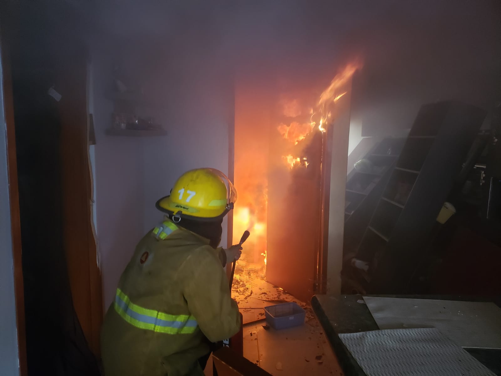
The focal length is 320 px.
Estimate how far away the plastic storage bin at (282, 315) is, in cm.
279.1
